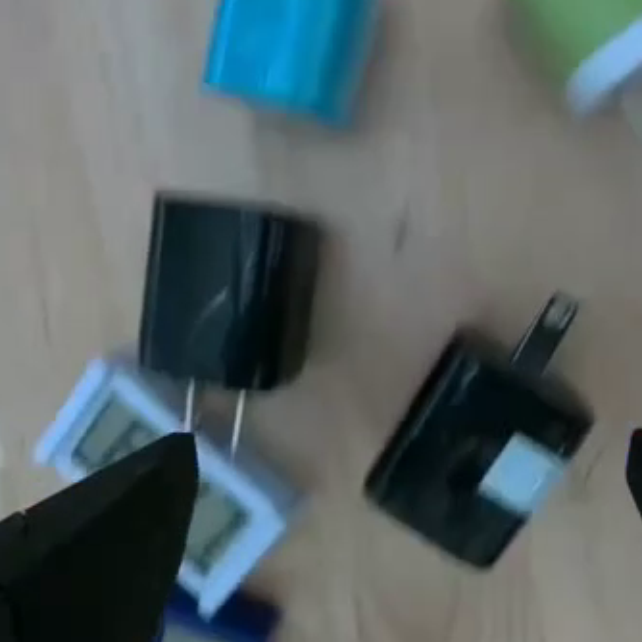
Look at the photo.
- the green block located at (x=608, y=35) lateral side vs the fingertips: right
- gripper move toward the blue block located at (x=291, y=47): 22 millimeters left, 68 millimeters up and 38 millimeters forward
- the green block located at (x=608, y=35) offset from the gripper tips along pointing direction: 27 millimeters
